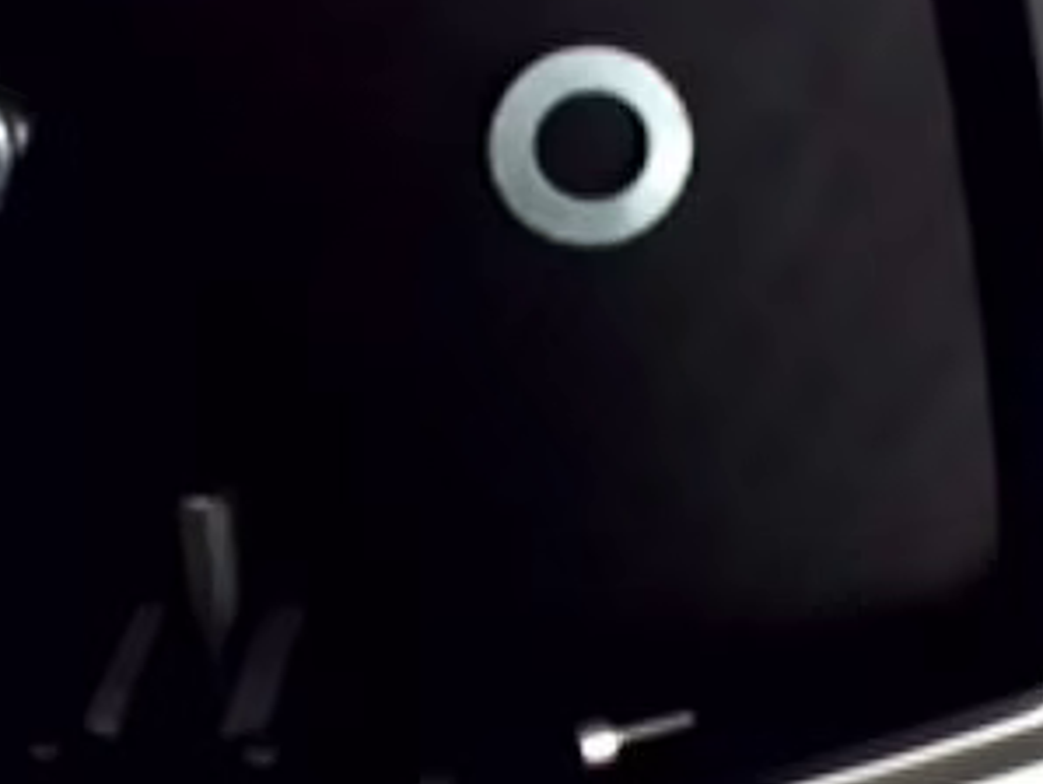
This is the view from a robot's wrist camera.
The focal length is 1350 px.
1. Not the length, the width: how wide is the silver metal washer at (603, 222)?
2.3 centimeters
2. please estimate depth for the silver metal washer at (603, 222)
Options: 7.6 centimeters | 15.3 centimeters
15.3 centimeters
